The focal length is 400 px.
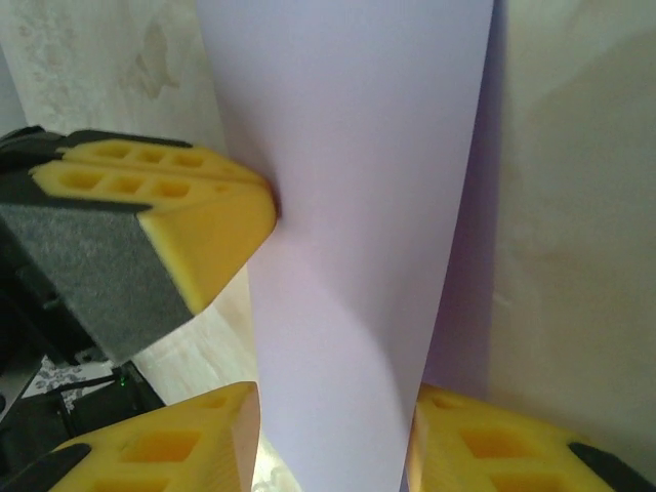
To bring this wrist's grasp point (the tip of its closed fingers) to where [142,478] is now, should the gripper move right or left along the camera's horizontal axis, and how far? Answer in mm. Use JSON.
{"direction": "left", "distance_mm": 28}

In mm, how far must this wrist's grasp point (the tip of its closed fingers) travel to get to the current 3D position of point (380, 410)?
29

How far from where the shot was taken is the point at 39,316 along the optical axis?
0.395ft

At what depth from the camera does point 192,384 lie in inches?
11.37

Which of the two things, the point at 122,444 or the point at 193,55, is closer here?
the point at 122,444

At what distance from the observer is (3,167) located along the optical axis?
11.6cm

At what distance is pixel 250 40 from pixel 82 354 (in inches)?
4.37

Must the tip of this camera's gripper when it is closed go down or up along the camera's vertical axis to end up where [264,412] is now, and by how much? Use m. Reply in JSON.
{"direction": "down", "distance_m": 0.040}

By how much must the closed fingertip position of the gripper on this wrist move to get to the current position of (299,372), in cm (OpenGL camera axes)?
(-1.1, -1.0, -5.7)

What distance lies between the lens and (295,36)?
0.10 m

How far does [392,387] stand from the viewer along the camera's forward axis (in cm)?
10.9

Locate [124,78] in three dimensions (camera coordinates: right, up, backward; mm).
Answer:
(-105, 89, -206)

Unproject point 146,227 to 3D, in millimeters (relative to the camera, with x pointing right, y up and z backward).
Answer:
(-45, 6, -99)

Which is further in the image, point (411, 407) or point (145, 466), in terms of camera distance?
point (411, 407)

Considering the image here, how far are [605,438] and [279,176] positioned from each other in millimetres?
102

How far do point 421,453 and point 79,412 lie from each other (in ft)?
1.48

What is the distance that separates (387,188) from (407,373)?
0.05m

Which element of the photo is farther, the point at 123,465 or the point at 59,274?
the point at 59,274

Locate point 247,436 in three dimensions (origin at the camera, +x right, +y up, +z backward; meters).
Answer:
(-0.017, -0.038, -0.083)

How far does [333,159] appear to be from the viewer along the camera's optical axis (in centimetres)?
10.4

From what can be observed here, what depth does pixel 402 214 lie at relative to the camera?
9.2cm

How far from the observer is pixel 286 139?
11.7 cm

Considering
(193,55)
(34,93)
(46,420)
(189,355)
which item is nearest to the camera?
(193,55)

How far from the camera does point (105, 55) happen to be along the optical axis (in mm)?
218

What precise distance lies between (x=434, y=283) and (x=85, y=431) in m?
0.45

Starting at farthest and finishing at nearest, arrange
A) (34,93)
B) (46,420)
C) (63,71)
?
1. (34,93)
2. (46,420)
3. (63,71)

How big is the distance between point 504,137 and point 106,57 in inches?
9.02
